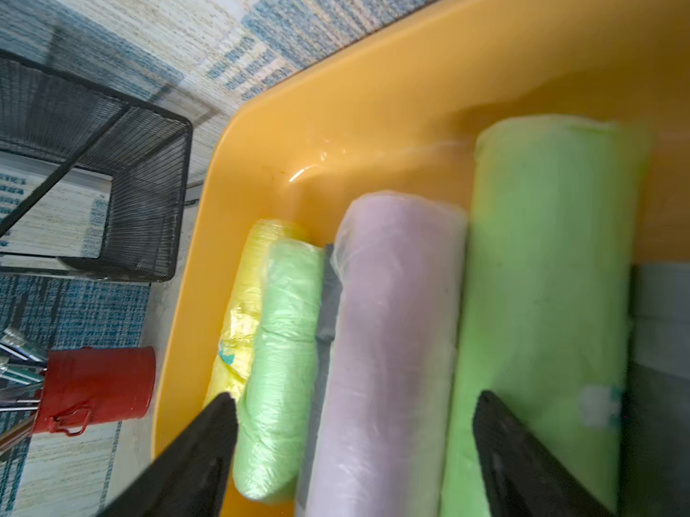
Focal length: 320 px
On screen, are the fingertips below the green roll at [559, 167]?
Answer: Yes.
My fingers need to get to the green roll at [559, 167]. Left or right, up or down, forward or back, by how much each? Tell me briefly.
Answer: Approximately 6.3cm to the right, 6.0cm up and 3.4cm forward.
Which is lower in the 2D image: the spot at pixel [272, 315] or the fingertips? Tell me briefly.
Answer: In the 2D image, the fingertips appear lower than the spot at pixel [272, 315].
